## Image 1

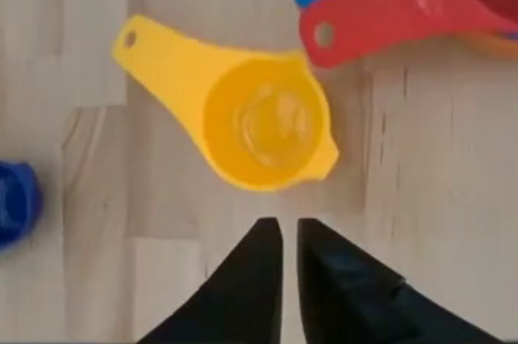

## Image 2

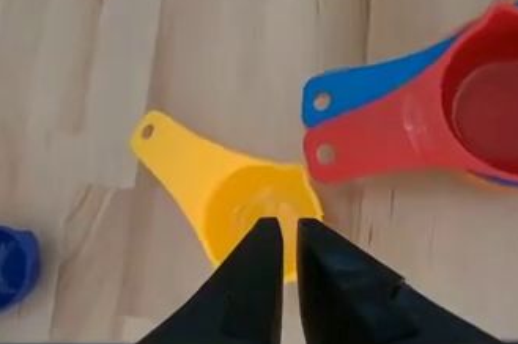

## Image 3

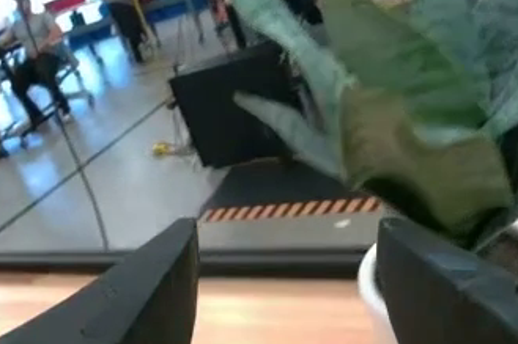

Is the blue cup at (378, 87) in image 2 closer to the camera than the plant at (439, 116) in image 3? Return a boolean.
false
